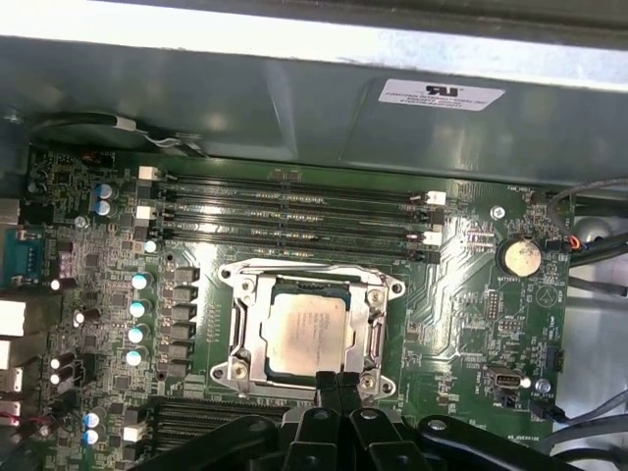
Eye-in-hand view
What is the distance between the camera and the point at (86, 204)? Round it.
8 inches
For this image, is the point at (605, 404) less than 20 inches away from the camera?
yes
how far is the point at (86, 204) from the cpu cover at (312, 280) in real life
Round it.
5 inches
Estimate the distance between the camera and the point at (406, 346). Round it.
8 inches
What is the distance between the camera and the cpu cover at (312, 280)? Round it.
8 inches
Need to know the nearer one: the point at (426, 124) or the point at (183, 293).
the point at (426, 124)
